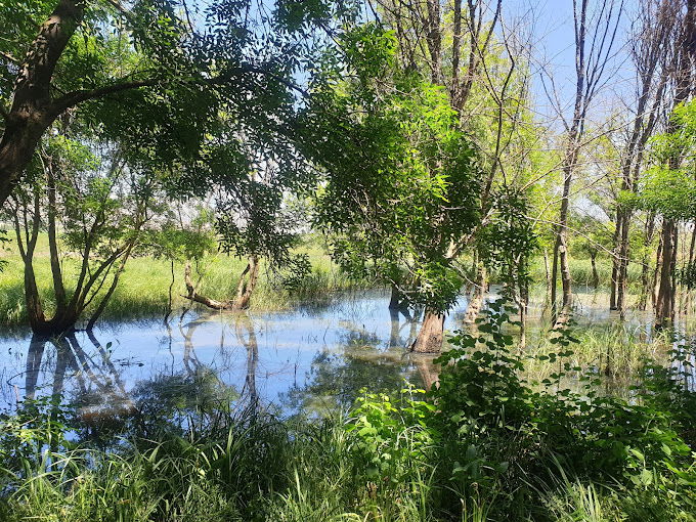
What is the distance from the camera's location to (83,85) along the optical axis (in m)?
5.10

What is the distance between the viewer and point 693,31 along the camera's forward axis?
10.2m

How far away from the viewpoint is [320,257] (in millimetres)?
24844

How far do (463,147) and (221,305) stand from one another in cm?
1036

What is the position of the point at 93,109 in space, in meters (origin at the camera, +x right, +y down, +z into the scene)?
(-2.51, -1.50, 5.15)

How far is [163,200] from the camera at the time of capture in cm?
1159

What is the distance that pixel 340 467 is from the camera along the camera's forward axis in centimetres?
357

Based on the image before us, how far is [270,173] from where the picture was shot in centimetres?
508

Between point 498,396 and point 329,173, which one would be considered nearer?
point 498,396

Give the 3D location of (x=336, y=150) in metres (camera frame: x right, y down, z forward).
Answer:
(-0.10, -0.98, 4.65)

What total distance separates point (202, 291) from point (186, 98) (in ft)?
38.4

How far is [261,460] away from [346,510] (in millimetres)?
849

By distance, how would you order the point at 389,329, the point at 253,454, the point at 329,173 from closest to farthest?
the point at 253,454 → the point at 329,173 → the point at 389,329

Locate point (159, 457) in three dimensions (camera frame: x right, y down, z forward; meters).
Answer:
(-1.45, 1.50, 4.00)

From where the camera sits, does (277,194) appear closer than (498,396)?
No

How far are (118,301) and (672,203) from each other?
12.7 metres

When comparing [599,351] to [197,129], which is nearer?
[197,129]

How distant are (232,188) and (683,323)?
1272 centimetres

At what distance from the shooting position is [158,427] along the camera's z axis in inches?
188

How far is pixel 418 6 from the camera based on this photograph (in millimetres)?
7301

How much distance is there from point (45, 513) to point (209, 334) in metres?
9.13

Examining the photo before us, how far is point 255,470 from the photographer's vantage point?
3.80 meters

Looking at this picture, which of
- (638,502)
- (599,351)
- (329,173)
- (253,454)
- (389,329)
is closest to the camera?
(638,502)
